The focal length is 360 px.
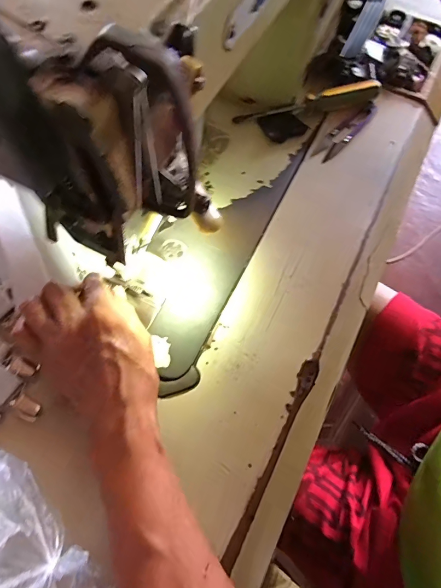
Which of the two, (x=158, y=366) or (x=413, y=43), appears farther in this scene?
(x=413, y=43)

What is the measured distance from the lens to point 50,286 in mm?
284

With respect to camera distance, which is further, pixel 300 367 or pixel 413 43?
pixel 413 43

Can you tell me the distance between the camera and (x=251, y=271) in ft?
1.15

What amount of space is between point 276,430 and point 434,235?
1.22 meters

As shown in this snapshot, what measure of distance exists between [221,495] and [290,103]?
0.41 meters

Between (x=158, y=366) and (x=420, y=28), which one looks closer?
(x=158, y=366)

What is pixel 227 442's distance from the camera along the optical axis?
11.53 inches

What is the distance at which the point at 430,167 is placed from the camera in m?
1.39

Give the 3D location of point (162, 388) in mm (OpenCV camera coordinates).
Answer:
(-49, 80, 307)

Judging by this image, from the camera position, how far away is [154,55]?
0.12 meters

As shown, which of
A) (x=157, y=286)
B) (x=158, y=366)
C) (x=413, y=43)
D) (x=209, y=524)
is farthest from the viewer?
(x=413, y=43)

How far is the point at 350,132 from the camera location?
0.42m

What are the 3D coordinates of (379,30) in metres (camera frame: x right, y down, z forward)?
(0.210, -0.346, 0.478)

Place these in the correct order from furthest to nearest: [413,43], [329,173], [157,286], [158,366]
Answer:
1. [413,43]
2. [329,173]
3. [157,286]
4. [158,366]

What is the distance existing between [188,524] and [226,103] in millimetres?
426

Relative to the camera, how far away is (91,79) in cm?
14.1

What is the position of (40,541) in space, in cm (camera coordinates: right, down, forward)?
(-11.4, 15.6, 22.9)

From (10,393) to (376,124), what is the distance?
46.6cm

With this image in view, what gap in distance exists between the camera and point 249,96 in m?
0.42

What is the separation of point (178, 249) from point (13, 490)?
23.1 centimetres

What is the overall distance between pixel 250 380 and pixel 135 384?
102mm

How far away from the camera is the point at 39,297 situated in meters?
0.28
